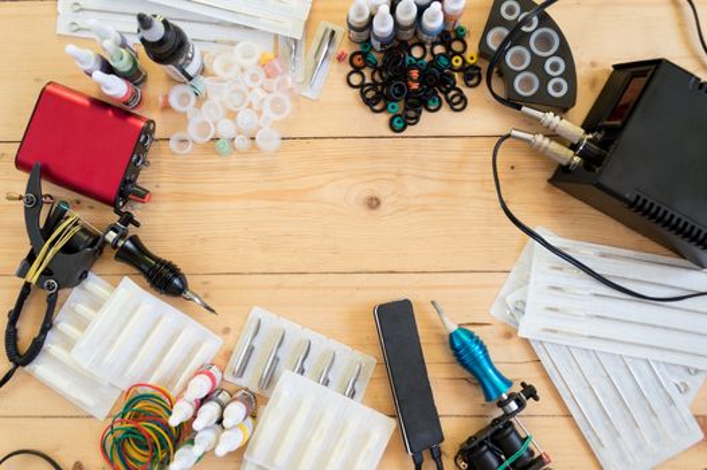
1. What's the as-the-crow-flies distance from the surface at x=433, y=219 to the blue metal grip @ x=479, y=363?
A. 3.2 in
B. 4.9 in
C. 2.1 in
B. 4.9 in
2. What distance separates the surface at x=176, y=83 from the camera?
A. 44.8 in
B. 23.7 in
B. 23.7 in
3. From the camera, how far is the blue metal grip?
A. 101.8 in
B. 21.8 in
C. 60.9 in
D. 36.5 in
B. 21.8 in
